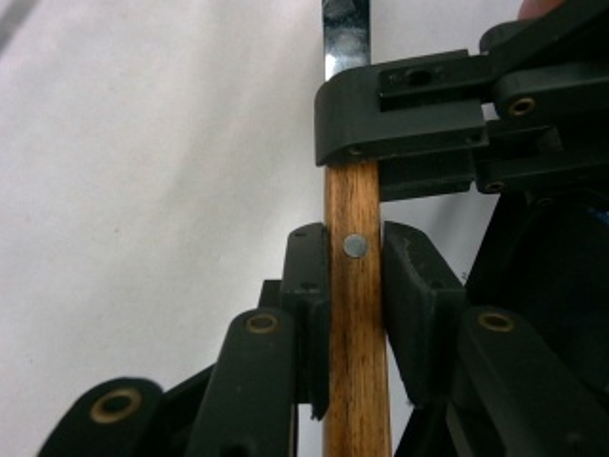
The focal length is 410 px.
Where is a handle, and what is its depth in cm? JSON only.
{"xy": [354, 315], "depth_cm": 8.4}
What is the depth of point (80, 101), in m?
0.168
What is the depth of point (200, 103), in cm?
17.7
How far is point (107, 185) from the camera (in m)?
0.166
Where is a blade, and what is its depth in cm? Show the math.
Location: (345, 33)
Opposite edges: (324, 39), (370, 39)
Span in the image = 370 − 324 = 46 px
True span ≈ 1.1 cm
Depth = focal length × true span ÷ span in the image = 410 × 1.1 ÷ 46 = 9.8 cm
